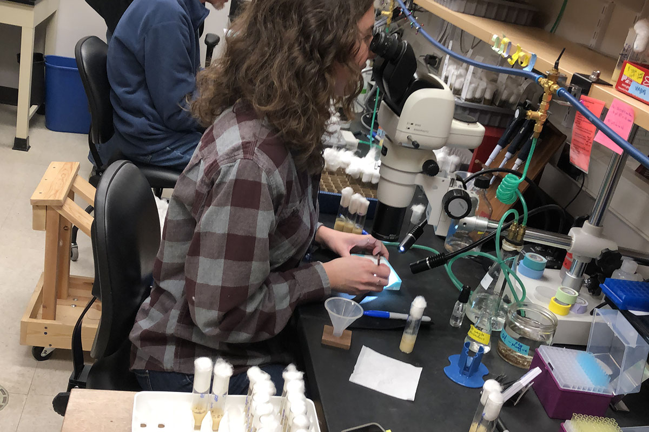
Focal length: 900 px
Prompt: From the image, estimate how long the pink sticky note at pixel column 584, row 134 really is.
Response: 0.13 meters.

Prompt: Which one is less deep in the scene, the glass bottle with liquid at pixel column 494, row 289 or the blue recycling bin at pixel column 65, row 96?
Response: The glass bottle with liquid.

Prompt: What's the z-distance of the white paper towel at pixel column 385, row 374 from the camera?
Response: 1.66 meters.

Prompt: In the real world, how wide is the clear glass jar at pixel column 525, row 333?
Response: 0.10 meters.

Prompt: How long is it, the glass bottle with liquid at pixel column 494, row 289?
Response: 0.18 meters.

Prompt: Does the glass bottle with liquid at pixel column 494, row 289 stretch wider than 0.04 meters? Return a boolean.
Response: True

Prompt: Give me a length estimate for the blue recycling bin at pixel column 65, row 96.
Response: 0.37 meters.

